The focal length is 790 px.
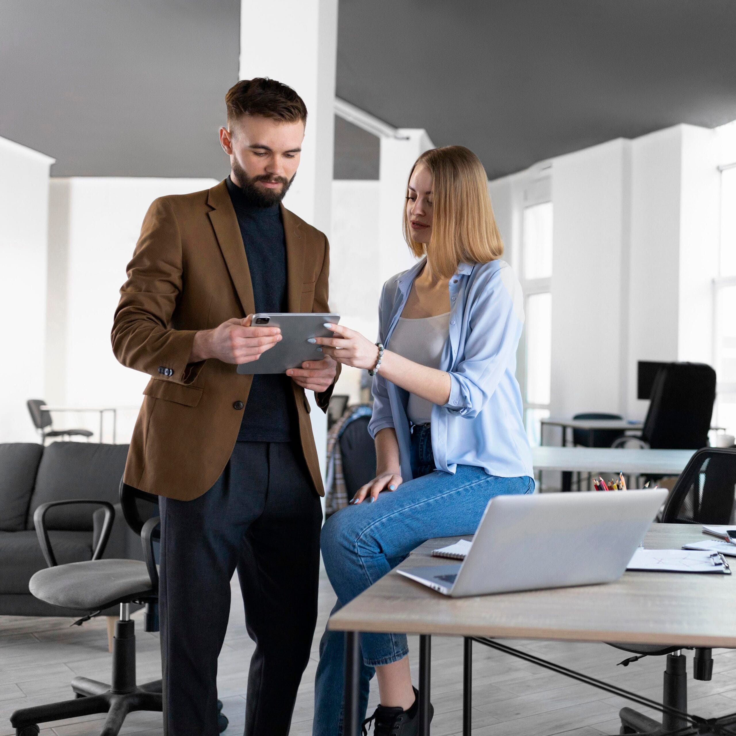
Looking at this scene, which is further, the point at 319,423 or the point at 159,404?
the point at 319,423

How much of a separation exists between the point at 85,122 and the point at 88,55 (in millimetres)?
1993

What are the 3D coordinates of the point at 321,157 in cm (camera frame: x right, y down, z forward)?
(-25, -113, 428)

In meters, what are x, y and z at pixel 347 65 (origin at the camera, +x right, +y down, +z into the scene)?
(-0.18, -2.62, 6.88)

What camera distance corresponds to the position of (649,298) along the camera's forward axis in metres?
8.33

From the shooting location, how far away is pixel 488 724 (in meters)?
2.54

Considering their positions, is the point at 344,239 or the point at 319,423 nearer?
the point at 319,423

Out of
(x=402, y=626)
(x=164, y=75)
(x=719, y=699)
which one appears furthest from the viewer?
(x=164, y=75)

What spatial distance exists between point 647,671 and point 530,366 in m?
7.27

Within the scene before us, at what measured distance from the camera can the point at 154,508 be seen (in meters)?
3.35

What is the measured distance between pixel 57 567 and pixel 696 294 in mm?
7030

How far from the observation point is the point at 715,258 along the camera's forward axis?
26.6 feet

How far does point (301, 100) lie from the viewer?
1.73 meters

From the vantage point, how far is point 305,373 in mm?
1666

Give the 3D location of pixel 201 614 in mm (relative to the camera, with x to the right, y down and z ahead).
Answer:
(-351, 519, 1670)

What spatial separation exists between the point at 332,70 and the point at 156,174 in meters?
7.35

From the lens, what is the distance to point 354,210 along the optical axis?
11242 mm

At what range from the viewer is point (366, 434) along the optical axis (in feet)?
10.00

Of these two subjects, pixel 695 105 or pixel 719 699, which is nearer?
pixel 719 699

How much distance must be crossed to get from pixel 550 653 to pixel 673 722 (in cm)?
107

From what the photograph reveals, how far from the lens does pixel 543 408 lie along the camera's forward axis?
981 centimetres

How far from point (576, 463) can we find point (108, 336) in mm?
9260

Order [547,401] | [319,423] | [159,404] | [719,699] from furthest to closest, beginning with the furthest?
[547,401], [319,423], [719,699], [159,404]
